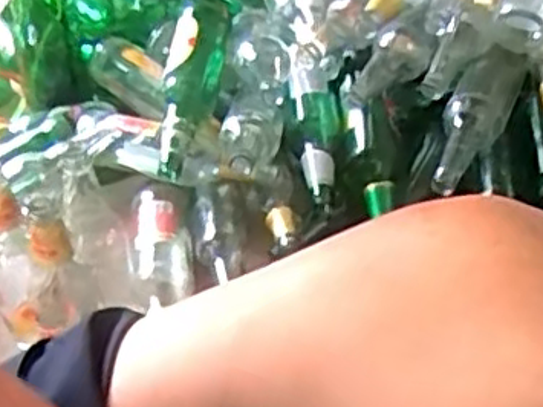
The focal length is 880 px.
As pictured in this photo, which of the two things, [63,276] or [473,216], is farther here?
[63,276]

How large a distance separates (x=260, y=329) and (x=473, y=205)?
0.368ft

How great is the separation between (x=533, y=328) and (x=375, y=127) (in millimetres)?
776

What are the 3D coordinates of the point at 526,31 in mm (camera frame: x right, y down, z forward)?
(296, -199, 1019)

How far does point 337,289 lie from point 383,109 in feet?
2.43

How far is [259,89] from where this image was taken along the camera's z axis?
1.01 meters

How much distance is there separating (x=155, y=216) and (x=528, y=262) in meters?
0.77

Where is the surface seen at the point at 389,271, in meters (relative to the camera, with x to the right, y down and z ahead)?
(0.050, 0.029, 0.373)

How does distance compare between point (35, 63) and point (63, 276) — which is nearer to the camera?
point (63, 276)

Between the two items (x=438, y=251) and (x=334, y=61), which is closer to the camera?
(x=438, y=251)

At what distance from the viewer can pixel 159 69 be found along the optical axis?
1.20 meters

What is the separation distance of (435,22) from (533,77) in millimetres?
214

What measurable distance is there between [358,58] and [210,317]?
756 millimetres

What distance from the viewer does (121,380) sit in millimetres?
382

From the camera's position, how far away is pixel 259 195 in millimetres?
1068

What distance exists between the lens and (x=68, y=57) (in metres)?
1.28

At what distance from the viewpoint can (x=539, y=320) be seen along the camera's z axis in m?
0.36

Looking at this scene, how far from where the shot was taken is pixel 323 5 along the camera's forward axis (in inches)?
45.78

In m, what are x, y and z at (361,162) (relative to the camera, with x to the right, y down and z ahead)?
(0.110, -0.049, 1.069)

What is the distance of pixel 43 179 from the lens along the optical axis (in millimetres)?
1028

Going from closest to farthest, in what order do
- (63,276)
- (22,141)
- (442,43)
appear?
(63,276) < (442,43) < (22,141)

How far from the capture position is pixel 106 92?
1251 mm

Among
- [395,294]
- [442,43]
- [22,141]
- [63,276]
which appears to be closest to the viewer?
[395,294]
